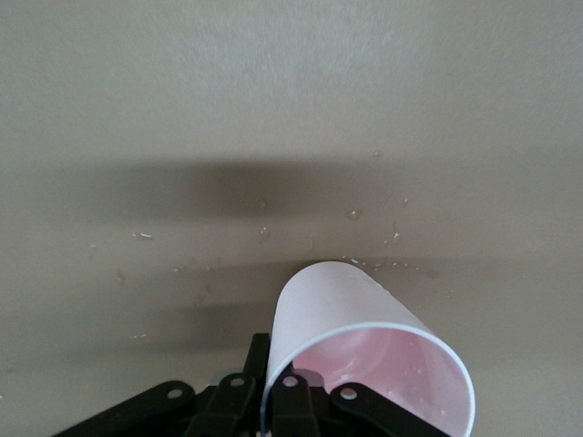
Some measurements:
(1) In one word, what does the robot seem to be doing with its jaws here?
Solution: Gripping
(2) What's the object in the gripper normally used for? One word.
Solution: Drinking
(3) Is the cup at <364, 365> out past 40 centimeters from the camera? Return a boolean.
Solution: False
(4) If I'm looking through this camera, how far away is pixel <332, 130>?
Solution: 17.3 centimeters
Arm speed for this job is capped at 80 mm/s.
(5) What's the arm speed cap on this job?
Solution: The arm speed is capped at 80 mm/s.
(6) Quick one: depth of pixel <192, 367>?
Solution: 20.5 centimeters
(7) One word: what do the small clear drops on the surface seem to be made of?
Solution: Water
